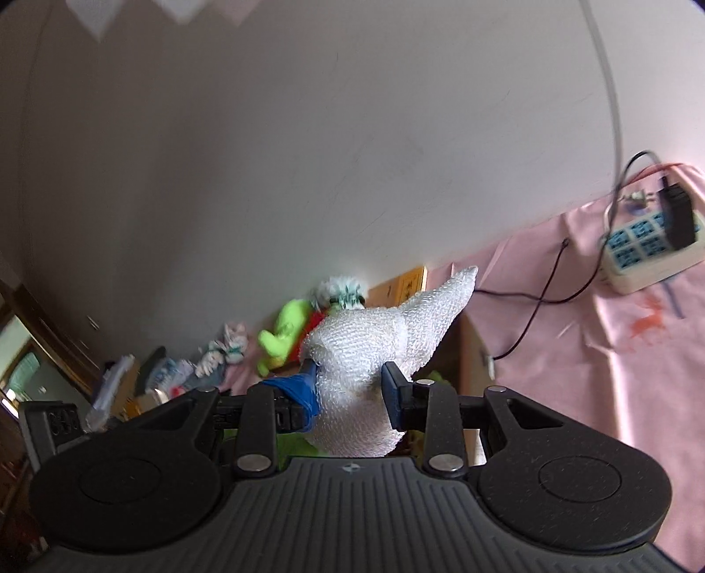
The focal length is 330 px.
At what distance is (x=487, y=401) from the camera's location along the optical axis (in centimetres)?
8.2

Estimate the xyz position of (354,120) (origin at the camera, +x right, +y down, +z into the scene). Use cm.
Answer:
(0.1, -27.0, 48.5)

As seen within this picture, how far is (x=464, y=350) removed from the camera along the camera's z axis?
29.1cm

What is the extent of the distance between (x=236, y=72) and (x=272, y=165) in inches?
7.56

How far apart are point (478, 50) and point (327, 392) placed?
1.605 feet

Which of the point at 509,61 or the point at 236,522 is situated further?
the point at 509,61

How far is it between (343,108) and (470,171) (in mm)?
229

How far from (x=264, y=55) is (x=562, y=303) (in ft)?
1.928

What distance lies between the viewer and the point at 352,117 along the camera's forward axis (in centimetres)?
48.1

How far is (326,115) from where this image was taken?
0.488m

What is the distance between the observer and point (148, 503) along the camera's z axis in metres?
0.039

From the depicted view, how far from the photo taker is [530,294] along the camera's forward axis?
415 millimetres

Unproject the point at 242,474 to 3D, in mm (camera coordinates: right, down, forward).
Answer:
(-21, 36, 53)

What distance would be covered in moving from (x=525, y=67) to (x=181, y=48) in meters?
0.600

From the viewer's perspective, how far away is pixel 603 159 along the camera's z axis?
0.397 m

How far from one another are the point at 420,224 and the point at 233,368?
64.9 centimetres

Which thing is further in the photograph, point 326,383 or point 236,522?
point 326,383

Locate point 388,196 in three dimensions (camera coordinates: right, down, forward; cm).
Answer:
(6.1, -16.0, 56.0)

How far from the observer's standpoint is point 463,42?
0.358m

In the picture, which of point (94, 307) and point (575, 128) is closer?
point (575, 128)

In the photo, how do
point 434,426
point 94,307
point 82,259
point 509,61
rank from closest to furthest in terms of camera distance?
point 434,426, point 509,61, point 82,259, point 94,307

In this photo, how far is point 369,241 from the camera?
24.73 inches

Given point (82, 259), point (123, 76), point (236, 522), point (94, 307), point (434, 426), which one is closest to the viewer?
point (236, 522)
